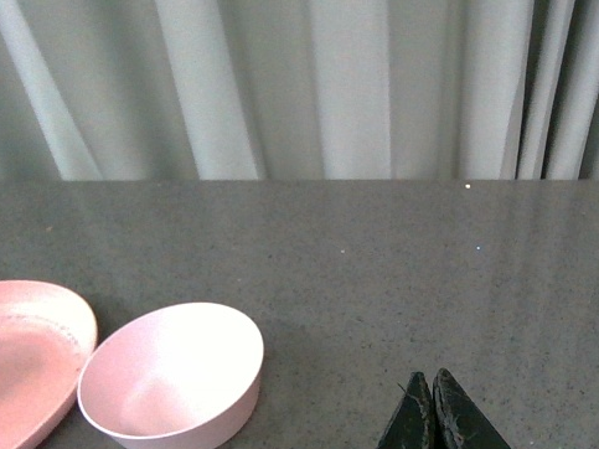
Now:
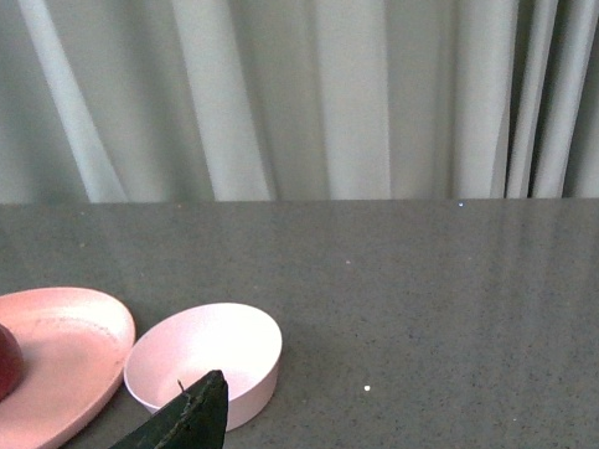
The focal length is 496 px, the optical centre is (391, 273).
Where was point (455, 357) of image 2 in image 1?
[463, 366]
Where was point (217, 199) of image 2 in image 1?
[201, 177]
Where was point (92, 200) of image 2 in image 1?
[64, 177]
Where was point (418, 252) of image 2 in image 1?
[421, 240]
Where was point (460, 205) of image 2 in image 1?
[467, 186]
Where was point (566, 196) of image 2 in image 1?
[583, 177]
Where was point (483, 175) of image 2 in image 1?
[492, 155]
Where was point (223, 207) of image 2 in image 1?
[207, 187]
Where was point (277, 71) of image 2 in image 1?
[264, 34]
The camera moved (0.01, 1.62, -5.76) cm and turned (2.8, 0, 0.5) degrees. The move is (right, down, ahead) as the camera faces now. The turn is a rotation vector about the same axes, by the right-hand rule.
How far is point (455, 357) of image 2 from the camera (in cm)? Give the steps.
In image 1: (463, 366)
Lens distortion: small
With the camera's turn undone = (463, 366) rotated by (-2.8, 0, -0.5) degrees = (465, 391)
Disparity in y = 391 - 357 = 34 px
Pixels from centre = 391 - 273 = 118 px
Depth = (focal length · move down - pixels from centre · move ahead) / disparity = (496 · 1.62 - 118 · (-5.76)) / 34 = (803.52 - (-679.68)) / 34 = 1483.2 / 34 = 43.6 cm
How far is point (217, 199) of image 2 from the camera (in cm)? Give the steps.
In image 1: (201, 177)
Lens distortion: small
With the camera's turn undone = (201, 177) rotated by (-2.8, 0, -0.5) degrees = (202, 204)
Disparity in x = 202 - 217 = -15 px
Pixels from centre = 202 - 391 = -189 px
Depth = (focal length · move right - pixels from centre · move ahead) / disparity = (496 · 0.01 - (-189) · (-5.76)) / (-15) = (4.96 - 1088.64) / (-15) = -1083.68 / (-15) = 72.2 cm
